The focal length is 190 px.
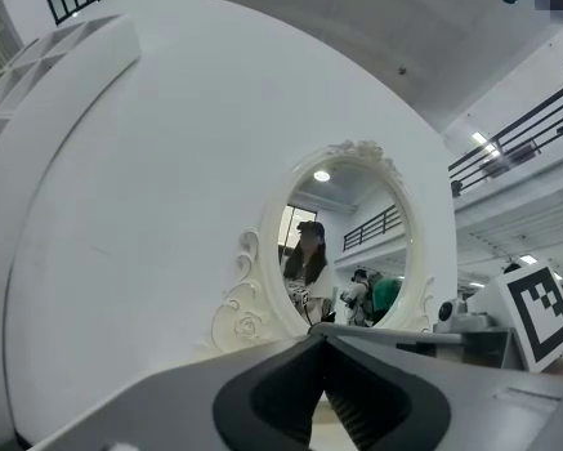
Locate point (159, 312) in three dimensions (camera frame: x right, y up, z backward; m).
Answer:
(-0.326, -0.215, -0.452)

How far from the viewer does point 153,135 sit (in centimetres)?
61.6

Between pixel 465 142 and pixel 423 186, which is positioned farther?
pixel 465 142

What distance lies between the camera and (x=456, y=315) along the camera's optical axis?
10.2 cm

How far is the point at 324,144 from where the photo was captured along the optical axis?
632mm

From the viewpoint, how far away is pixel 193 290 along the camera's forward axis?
1.587 ft

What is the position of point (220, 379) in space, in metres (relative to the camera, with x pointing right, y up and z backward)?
(-0.025, -0.056, -0.060)

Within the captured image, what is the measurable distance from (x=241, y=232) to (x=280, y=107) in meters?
0.528

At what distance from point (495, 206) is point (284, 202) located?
3.435 metres

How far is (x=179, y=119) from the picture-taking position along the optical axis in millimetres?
651

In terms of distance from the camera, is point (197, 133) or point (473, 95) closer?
point (197, 133)

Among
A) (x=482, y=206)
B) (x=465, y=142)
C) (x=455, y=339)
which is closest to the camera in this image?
(x=455, y=339)

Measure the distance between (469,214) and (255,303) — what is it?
353.8 cm

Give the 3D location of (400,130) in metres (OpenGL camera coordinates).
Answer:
(0.572, 0.496, -0.816)

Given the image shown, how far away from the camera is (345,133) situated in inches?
28.90

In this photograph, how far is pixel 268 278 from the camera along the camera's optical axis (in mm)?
465

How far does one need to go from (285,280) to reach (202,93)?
775 millimetres

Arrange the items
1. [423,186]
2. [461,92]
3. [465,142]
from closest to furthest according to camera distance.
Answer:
[423,186] < [461,92] < [465,142]

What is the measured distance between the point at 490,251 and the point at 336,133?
473.5 centimetres

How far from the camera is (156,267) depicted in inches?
19.27

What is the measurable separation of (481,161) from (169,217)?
459.9cm

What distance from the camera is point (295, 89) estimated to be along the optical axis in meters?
0.781

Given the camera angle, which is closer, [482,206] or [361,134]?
[361,134]
